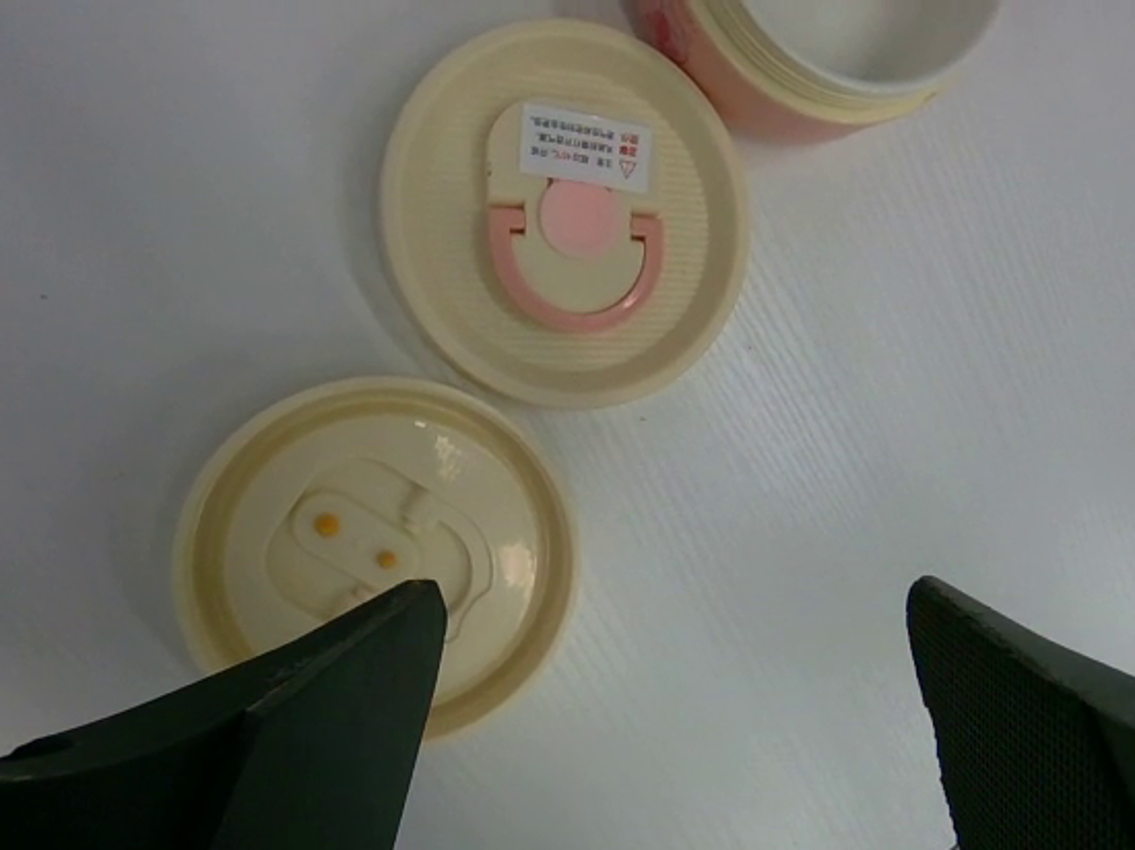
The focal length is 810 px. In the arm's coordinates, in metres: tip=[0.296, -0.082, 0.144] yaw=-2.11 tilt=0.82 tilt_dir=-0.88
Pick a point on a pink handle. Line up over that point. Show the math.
Pink handle: pixel (508, 221)
Spot straight below the gripper: (549, 517)
Offset right in the image: about -0.012 m
Offset up in the image: about 0.091 m
Image right, in the arm's axes = (cos(yaw), sin(yaw)) = (cos(-2.11), sin(-2.11)) = (-0.513, -0.858)
Image up, in the arm's axes = (-sin(yaw), cos(yaw)) = (0.858, -0.513)
Move = offset right * image right + offset up * image up = -0.012 * (-0.513, -0.858) + 0.091 * (0.858, -0.513) = (0.084, -0.036) m
New position = tip + move = (0.296, -0.082) + (0.084, -0.036) = (0.380, -0.118) m
Distance to move = sqrt(0.084^2 + (-0.036)^2) = 0.091 m
Lined up already (within 0.02 m)? 0.091 >= 0.02, so no
